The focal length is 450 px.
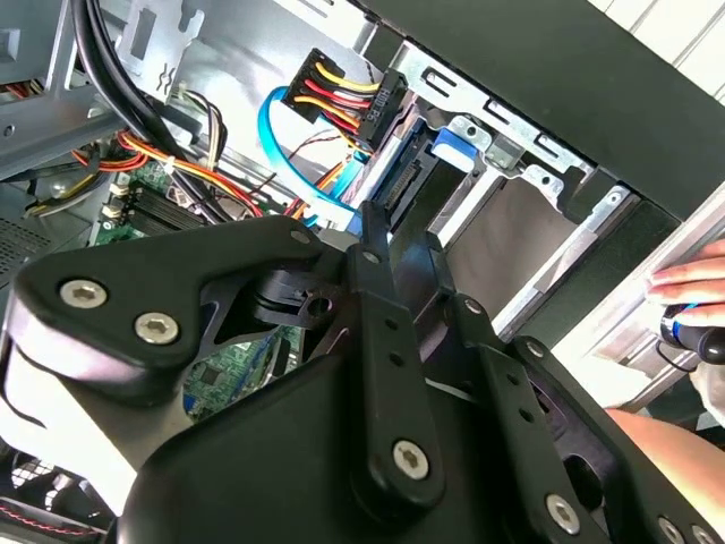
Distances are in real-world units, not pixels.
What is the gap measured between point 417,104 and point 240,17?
18.3 centimetres

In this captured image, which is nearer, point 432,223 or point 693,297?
point 432,223

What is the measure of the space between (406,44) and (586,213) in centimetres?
9.0

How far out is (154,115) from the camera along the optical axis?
231 mm

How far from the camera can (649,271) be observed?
36.7cm

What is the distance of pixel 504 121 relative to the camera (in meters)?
0.153

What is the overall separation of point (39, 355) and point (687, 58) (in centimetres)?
38.1

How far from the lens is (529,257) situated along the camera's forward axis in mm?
219

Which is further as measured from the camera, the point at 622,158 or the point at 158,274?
the point at 622,158

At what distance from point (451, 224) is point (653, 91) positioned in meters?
0.082

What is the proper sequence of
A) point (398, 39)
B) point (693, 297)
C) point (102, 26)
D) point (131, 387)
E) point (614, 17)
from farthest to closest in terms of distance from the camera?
point (693, 297) > point (614, 17) > point (102, 26) > point (398, 39) > point (131, 387)

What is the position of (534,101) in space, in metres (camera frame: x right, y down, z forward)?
(0.056, -0.055, 0.145)

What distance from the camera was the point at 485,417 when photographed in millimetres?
87

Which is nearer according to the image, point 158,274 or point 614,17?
point 158,274

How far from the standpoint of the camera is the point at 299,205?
10.99 inches

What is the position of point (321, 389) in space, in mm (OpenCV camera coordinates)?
(-7, 21, 78)

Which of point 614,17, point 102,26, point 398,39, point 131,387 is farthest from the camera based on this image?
point 614,17

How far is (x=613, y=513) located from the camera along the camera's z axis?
0.084 m

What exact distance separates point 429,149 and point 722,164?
3.94 inches

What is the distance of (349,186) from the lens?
0.808 feet

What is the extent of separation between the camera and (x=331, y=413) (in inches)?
2.93

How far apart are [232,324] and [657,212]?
15.2cm

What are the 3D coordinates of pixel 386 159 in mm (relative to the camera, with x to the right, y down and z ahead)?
(10, -45, 184)
